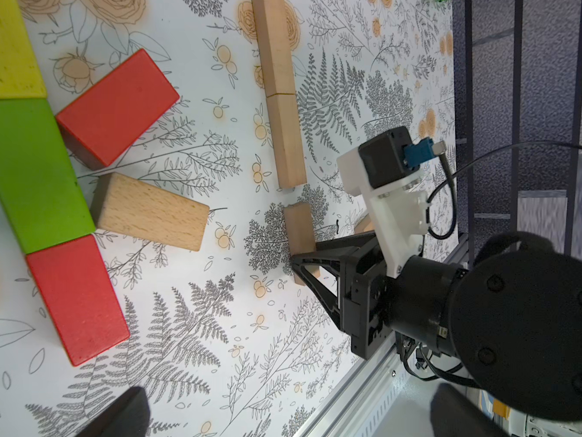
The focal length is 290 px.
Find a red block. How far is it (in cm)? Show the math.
Position in the image: (69, 272)
Endpoints: (58, 244), (104, 350)
Apparent size = sqrt((104 - 58)^2 + (350 - 244)^2) = 116 px
Physical size: about 5.6 cm
Depth = focal length * physical size / apparent size = 290 * 5.6 / 116 = 14.0 cm
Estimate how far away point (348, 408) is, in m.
0.382
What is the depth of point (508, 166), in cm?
63.7
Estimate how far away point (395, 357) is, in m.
0.473
